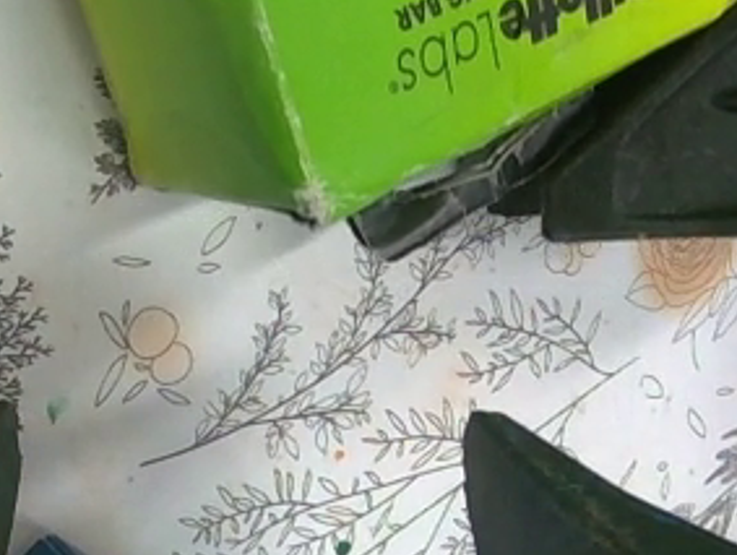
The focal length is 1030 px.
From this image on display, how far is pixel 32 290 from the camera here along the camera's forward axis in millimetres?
169

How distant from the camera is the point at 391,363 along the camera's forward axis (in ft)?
0.724

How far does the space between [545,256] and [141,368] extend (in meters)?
0.104

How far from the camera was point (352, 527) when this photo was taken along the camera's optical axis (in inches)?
8.74

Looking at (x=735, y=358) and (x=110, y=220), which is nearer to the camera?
(x=110, y=220)

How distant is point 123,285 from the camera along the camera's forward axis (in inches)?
7.05

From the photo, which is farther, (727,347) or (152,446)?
(727,347)

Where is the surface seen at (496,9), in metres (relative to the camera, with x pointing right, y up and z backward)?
(0.018, 0.038, -0.151)

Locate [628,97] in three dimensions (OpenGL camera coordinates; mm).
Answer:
(45, 31, -186)

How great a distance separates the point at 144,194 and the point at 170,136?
0.085ft

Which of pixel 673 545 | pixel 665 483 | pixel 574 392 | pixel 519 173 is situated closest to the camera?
pixel 673 545

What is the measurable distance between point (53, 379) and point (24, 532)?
0.028 meters

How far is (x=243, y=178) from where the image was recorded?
0.145m

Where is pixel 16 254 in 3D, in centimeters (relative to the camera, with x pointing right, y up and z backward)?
(-5.9, 0.4, -16.6)

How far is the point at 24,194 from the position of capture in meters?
0.165

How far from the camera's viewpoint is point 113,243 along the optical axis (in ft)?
0.579

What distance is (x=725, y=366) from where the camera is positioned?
0.295 m

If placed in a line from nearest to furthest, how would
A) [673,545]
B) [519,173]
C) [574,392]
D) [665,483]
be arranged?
[673,545]
[519,173]
[574,392]
[665,483]

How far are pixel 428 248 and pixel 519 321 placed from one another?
3.5cm

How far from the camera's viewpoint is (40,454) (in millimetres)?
174

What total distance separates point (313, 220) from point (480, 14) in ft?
0.126

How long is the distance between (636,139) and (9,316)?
11.3cm

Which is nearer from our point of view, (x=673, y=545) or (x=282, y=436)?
(x=673, y=545)
